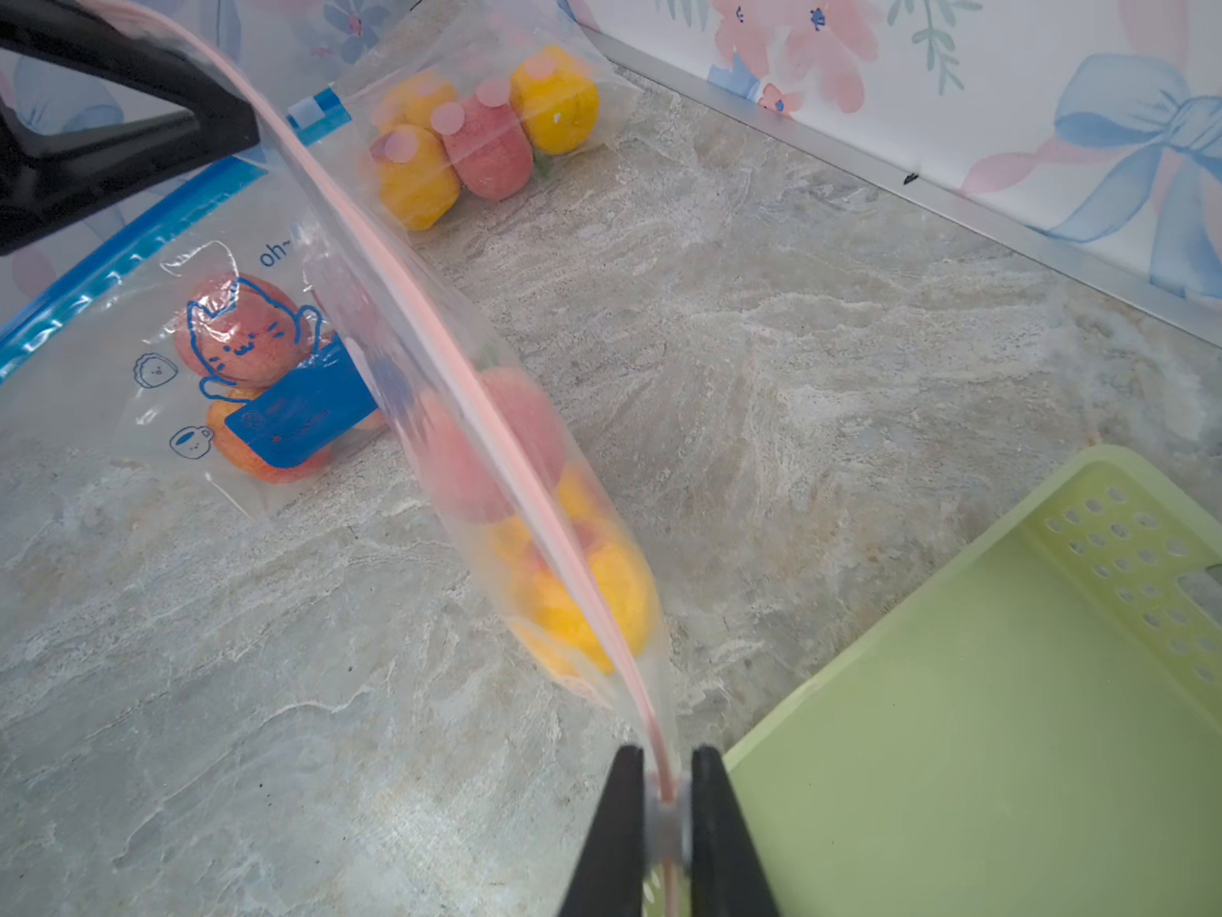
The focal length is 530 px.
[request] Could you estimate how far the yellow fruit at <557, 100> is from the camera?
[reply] About 15 in
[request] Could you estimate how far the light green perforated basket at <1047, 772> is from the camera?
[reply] About 11 in
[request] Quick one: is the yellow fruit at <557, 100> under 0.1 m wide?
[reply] Yes
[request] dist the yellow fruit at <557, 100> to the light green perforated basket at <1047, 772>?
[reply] About 20 in
